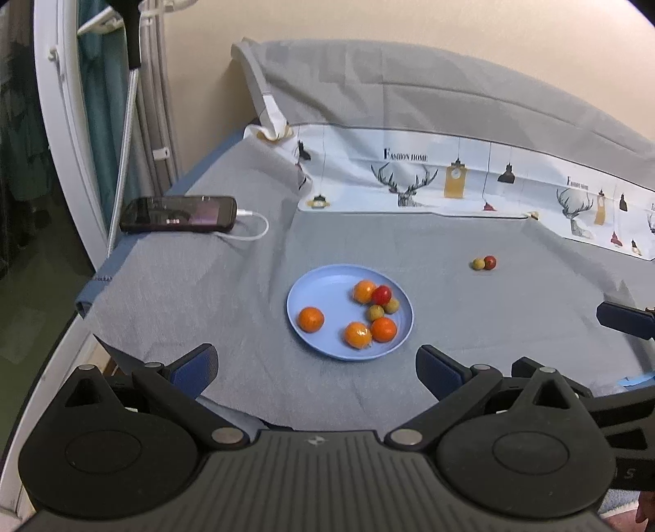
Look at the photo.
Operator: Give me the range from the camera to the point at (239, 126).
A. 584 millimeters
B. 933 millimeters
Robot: B. 933 millimeters
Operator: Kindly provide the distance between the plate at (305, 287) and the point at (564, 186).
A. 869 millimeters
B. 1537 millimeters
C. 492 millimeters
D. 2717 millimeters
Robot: A. 869 millimeters
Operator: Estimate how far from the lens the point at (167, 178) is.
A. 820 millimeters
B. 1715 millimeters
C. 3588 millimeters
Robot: A. 820 millimeters
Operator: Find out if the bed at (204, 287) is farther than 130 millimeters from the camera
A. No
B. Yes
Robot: B. Yes
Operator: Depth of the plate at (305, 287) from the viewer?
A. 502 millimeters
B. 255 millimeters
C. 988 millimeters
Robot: A. 502 millimeters
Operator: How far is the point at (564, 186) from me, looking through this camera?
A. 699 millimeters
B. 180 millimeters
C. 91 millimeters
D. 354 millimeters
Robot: A. 699 millimeters
